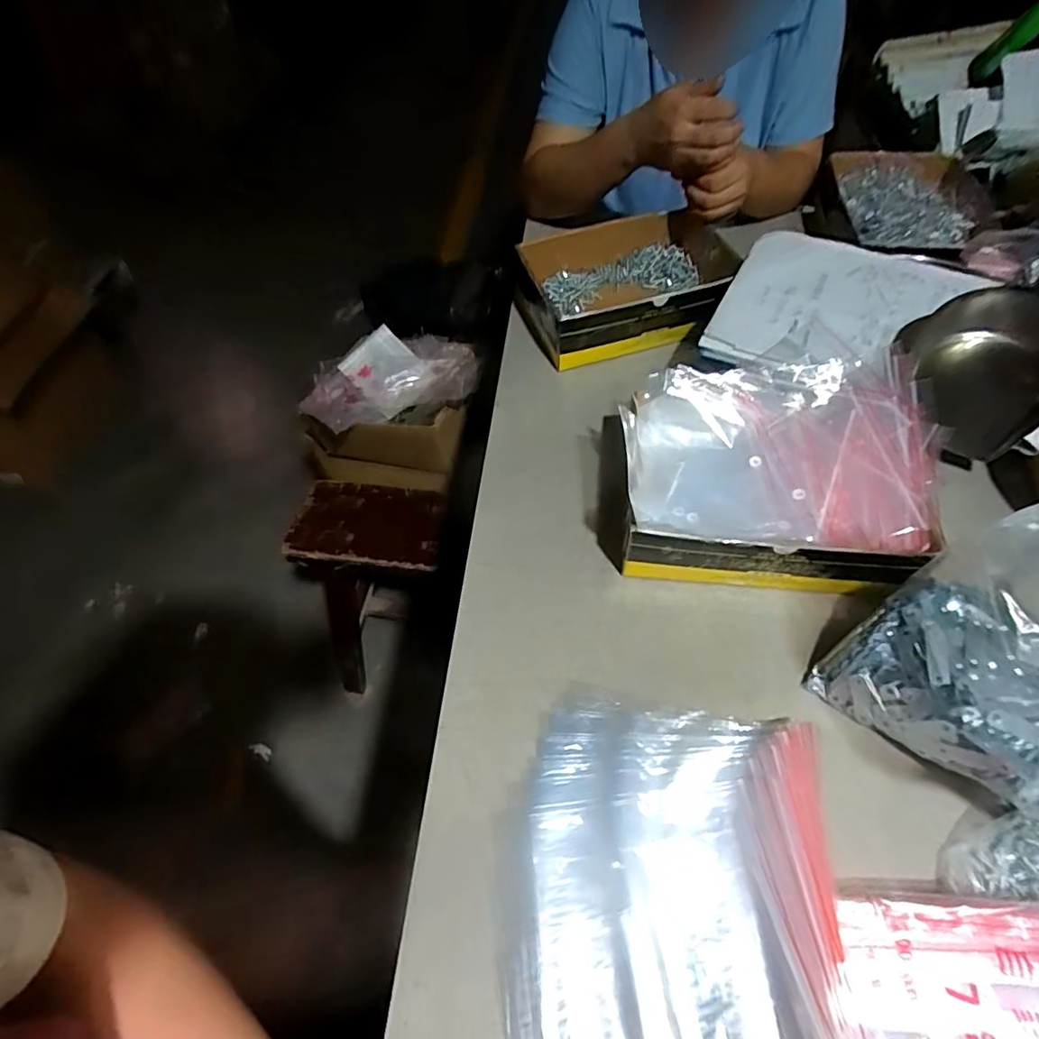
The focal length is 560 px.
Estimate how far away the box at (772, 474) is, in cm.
52.9
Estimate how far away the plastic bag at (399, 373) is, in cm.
106.8
